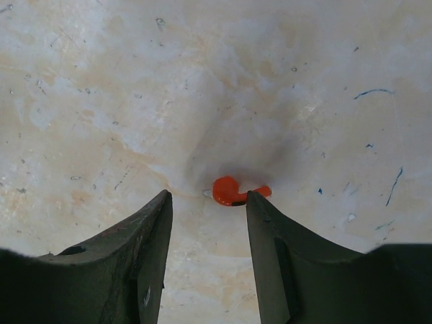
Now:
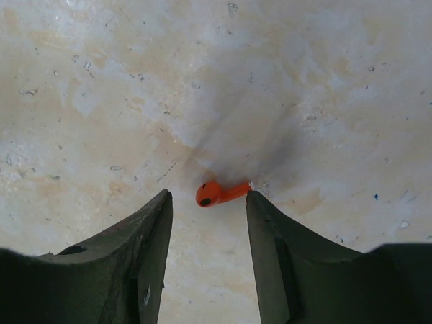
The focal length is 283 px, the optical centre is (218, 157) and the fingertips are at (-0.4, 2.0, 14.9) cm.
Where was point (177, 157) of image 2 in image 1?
[130, 164]
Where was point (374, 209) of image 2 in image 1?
[321, 203]
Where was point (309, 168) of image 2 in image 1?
[251, 167]
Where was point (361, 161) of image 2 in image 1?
[300, 157]
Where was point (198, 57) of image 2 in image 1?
[136, 69]
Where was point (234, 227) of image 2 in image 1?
[192, 229]
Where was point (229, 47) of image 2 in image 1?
[162, 58]
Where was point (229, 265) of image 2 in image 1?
[193, 267]
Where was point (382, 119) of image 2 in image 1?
[313, 116]
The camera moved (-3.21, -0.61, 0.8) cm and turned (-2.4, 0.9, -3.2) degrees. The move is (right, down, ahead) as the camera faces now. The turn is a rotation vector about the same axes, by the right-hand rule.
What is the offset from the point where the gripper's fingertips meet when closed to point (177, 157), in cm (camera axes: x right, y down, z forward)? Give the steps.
In image 1: (130, 164)
Lens distortion: small
Without the rotation = (130, 164) rotated by (2.4, -0.9, 3.2) degrees = (125, 147)
Parallax in x = 125 − 177 = -52 px
Pixels from centre = 125 − 218 = -93 px
Depth = (focal length × move right − pixels from centre × move ahead) ÷ parallax = (283 × (-3.21) − (-93) × 0.8) ÷ (-52) = (-908.43 − (-74.4)) ÷ (-52) = -834.03 ÷ (-52) = 16.0 cm
Right of the camera = (x − centre x) × depth ÷ focal length = (177 − 218) × 16.0 ÷ 283 = -2.3 cm
Down from the camera = (y − centre y) × depth ÷ focal length = (157 − 157) × 16.0 ÷ 283 = 0.0 cm
From the fingertips = (right, down, depth) − fingertips = (-2.3, 0.0, 16.0) − (-0.4, 2.0, 14.9) = (-1.9, -2.0, 1.1) cm
Would the fingertips close on that exact spot? no
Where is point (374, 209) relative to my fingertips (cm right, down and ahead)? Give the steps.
In image 1: (321, 203)
Lens distortion: small
Without the rotation = (321, 203) rotated by (2.4, -0.9, 3.2) degrees = (313, 196)
Parallax in x = 313 − 374 = -61 px
Pixels from centre = 313 − 218 = 95 px
Depth = (focal length × move right − pixels from centre × move ahead) ÷ parallax = (283 × (-3.21) − 95 × 0.8) ÷ (-61) = (-908.43 − 76) ÷ (-61) = -984.43 ÷ (-61) = 16.1 cm
Right of the camera = (x − centre x) × depth ÷ focal length = (374 − 218) × 16.1 ÷ 283 = 8.9 cm
Down from the camera = (y − centre y) × depth ÷ focal length = (209 − 157) × 16.1 ÷ 283 = 3.0 cm
From the fingertips = (right, down, depth) − fingertips = (8.9, 3.0, 16.1) − (-0.4, 2.0, 14.9) = (9.3, 1.0, 1.2) cm
Would the fingertips close on that exact spot? no
